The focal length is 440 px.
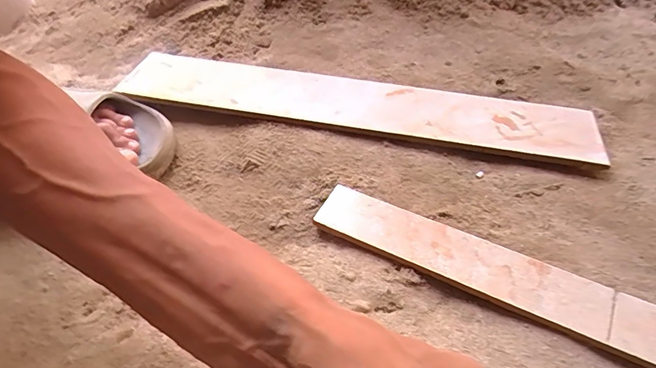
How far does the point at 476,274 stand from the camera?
32.3 centimetres

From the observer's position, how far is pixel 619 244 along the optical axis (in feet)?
1.154

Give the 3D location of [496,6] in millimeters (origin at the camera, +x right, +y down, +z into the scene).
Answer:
(235, -247, 616)

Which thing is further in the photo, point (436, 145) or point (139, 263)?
point (436, 145)

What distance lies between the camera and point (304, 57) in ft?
1.792

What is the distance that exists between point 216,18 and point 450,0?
0.318 metres

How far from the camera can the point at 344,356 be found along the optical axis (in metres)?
0.176

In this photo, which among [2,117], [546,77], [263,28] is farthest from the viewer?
[263,28]

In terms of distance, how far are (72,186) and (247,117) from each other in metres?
0.245

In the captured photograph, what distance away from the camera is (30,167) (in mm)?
229

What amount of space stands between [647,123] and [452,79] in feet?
0.680

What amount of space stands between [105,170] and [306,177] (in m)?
0.199

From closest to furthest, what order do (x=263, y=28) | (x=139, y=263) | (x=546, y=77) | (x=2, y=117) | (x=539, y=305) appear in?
(x=139, y=263)
(x=2, y=117)
(x=539, y=305)
(x=546, y=77)
(x=263, y=28)

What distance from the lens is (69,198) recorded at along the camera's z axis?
224 millimetres

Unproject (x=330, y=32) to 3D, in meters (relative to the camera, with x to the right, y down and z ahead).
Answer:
(0.003, -0.196, 0.572)

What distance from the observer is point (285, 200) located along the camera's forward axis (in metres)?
0.392

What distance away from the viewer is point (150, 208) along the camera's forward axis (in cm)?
22.1

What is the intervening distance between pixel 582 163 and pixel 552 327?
17.7 cm

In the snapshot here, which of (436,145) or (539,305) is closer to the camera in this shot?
(539,305)

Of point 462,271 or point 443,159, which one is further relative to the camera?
point 443,159

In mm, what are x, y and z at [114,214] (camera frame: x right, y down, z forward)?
(-107, 15, 221)

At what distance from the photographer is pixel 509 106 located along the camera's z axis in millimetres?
464

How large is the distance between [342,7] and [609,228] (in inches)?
16.25
